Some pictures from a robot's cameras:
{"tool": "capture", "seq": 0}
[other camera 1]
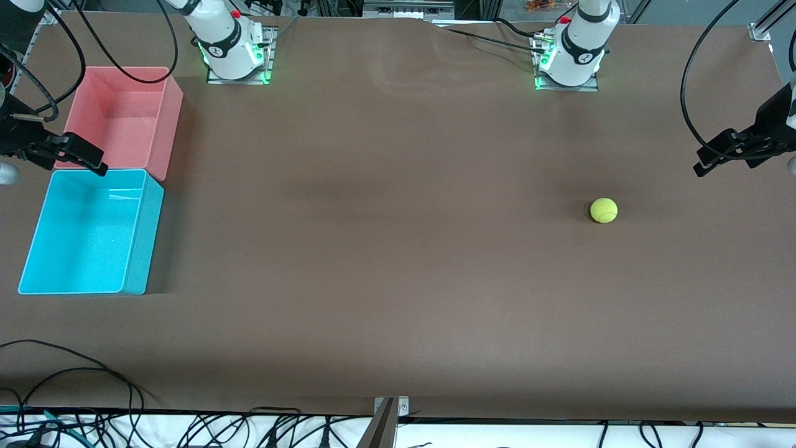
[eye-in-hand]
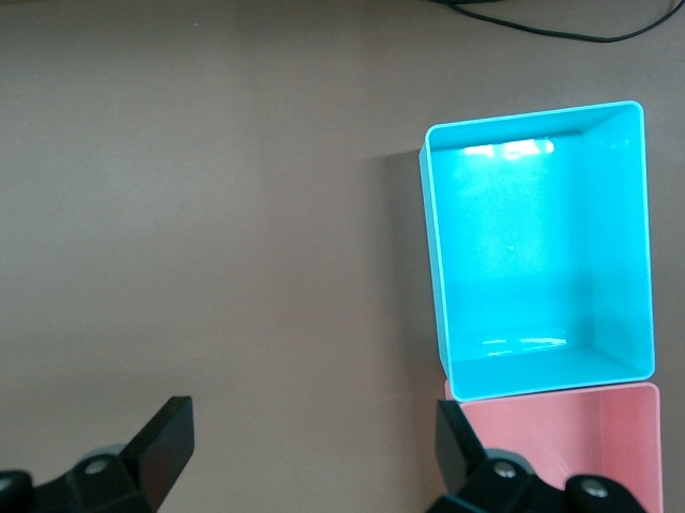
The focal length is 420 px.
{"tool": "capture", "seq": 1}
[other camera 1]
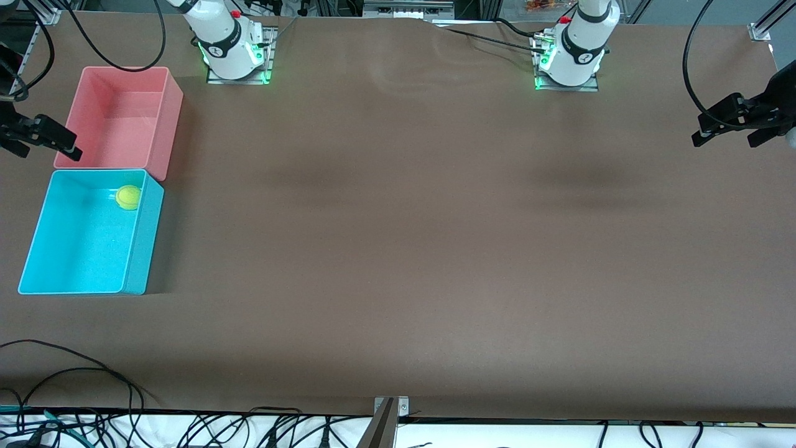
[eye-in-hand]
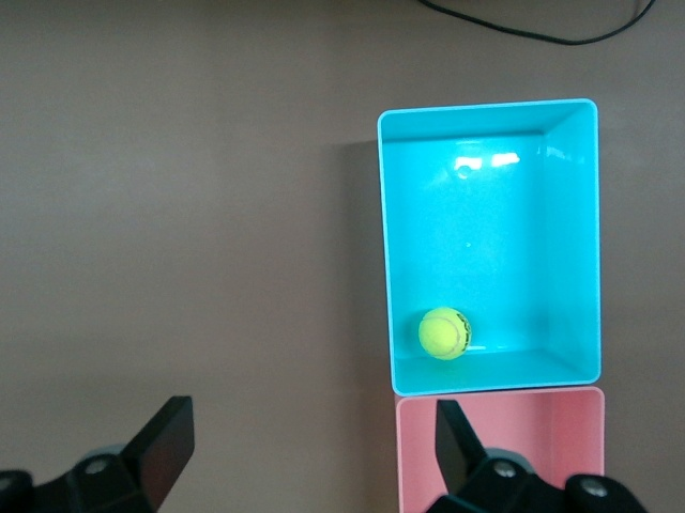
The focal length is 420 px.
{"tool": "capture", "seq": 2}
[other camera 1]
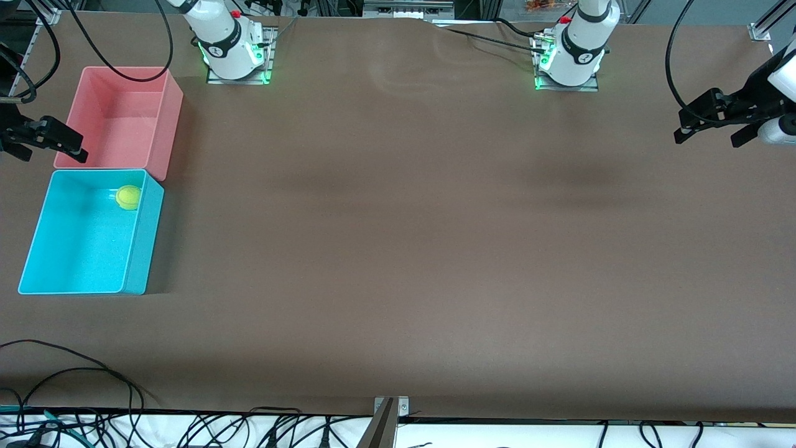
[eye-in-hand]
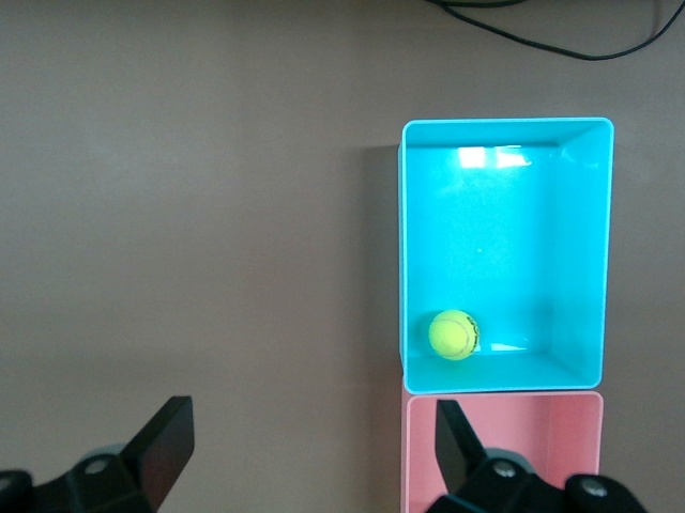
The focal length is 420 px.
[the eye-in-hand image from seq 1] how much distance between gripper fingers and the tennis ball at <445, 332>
Approximately 37.5cm.
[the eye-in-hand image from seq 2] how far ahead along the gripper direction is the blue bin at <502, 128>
Approximately 35.4cm.
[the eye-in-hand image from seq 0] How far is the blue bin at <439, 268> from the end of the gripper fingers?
Approximately 34.2cm.
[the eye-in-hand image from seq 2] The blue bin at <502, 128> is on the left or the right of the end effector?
Right.
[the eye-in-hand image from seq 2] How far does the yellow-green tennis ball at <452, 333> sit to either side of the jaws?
Right: 15.3cm.
